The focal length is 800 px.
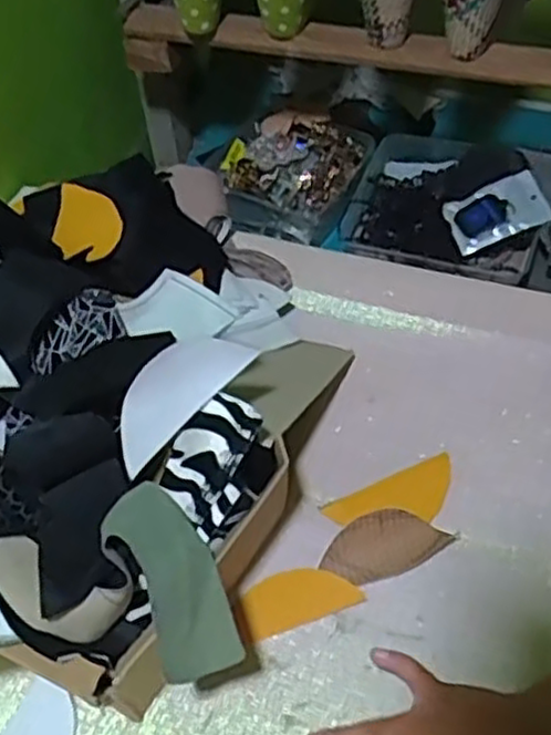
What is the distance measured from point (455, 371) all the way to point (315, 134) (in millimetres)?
401

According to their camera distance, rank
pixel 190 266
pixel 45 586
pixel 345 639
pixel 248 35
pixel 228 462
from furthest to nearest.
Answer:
pixel 248 35, pixel 190 266, pixel 345 639, pixel 228 462, pixel 45 586

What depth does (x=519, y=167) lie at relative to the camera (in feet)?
2.840

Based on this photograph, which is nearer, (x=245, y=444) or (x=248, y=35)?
(x=245, y=444)

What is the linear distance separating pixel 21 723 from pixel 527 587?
354 millimetres

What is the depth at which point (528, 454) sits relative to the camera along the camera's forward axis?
2.056ft

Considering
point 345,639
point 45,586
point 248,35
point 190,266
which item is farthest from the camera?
point 248,35

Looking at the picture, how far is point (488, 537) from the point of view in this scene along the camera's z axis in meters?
0.586

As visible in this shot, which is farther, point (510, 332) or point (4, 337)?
point (510, 332)

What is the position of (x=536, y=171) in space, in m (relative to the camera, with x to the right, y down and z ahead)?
(0.274, -0.207, 0.853)

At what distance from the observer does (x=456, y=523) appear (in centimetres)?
59.3

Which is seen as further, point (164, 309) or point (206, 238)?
point (206, 238)

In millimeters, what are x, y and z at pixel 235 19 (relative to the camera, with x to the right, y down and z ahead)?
(-40, -339, 771)

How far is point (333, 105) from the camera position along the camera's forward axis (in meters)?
1.108

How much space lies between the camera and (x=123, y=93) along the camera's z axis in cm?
95.3

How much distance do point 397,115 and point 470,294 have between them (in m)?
0.476

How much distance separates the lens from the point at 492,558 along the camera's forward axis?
1.881ft

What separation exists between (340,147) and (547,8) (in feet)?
0.821

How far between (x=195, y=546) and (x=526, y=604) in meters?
0.243

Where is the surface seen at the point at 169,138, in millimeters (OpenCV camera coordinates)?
(-134, -289, 997)

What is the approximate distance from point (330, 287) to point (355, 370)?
0.087 meters

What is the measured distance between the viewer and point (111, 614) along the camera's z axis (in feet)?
1.473

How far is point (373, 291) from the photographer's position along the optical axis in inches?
27.96
